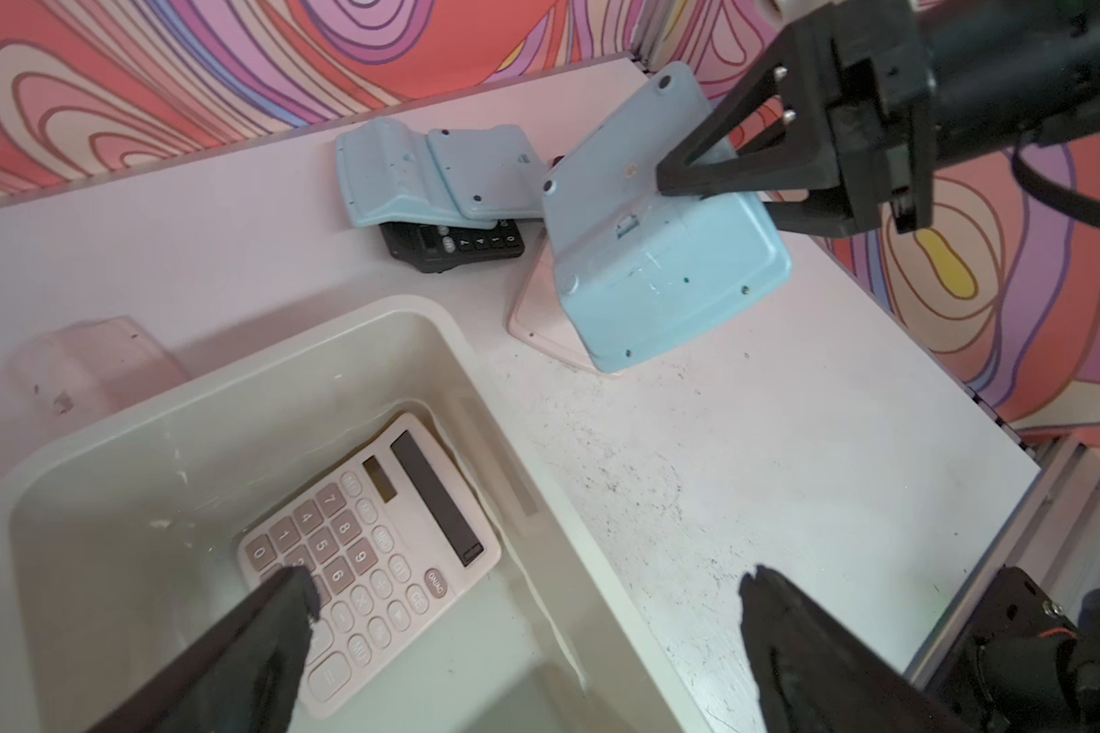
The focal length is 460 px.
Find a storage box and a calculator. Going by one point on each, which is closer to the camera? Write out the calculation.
Storage box: pixel (114, 520), depth ≈ 23.7 cm
Calculator: pixel (386, 528), depth ≈ 30.7 cm
Comparison: 23.7 < 30.7
Closer: storage box
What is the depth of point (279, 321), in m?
0.400
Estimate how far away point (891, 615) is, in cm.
37.2
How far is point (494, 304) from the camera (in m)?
0.449
